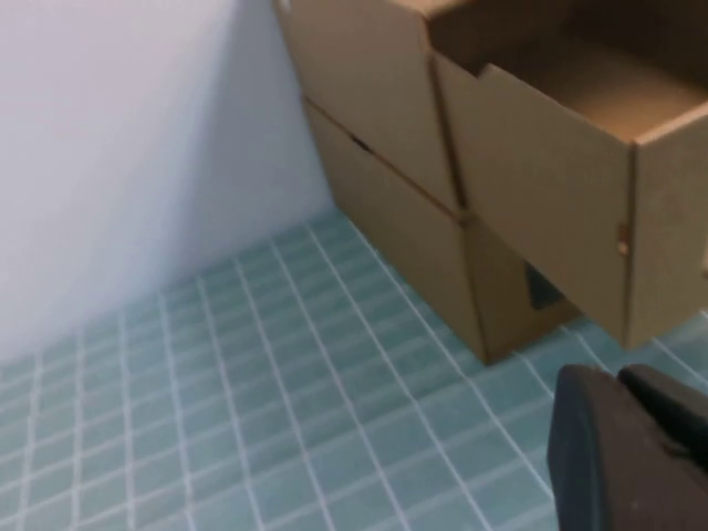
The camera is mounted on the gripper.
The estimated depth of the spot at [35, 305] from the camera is 28.5 in.
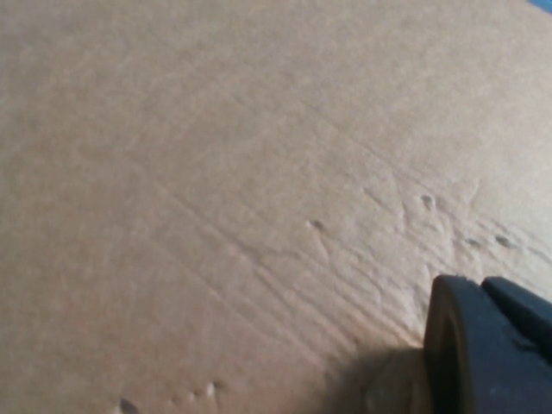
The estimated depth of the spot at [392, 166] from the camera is 6.7 in.
